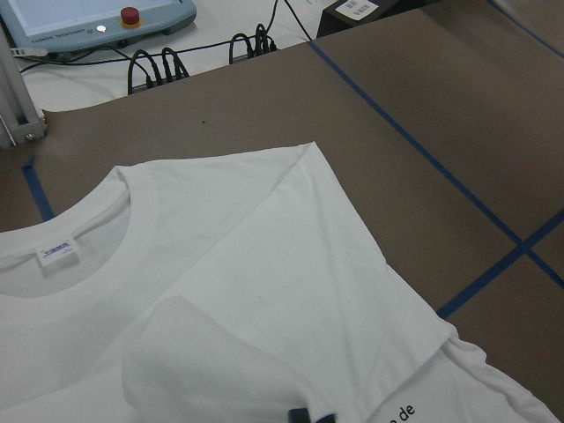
If you measured straight from the point at (446, 153) to the point at (415, 215) with a ruler, what would you get?
1. 0.114 m 2. 0.070 m
=> 1
Taking depth into account, what's the distance between the point at (4, 68) and the point at (274, 120)?
1. 0.392 m 2. 0.272 m 3. 0.567 m
=> 2
From where this photo was taken, how far away is the point at (415, 215)?
1. 0.238 m 2. 0.442 m
=> 2
How much depth separates the point at (210, 115) from the point at (208, 16)?
1. 0.112 m 2. 0.069 m 3. 0.181 m 4. 0.292 m
=> 4
What's the z-distance of the point at (446, 153) from the camera?
1. 0.504 m 2. 1.108 m
=> 1
For this image, determine the depth of the point at (274, 120).
1. 0.495 m 2. 0.706 m
=> 1
I'd like to know the distance between the point at (210, 115) and the point at (370, 124).
1. 0.198 m 2. 0.098 m
=> 1
So how far away from us is the point at (370, 124) in this picture?
1. 1.059 m 2. 0.515 m 3. 0.251 m
=> 2
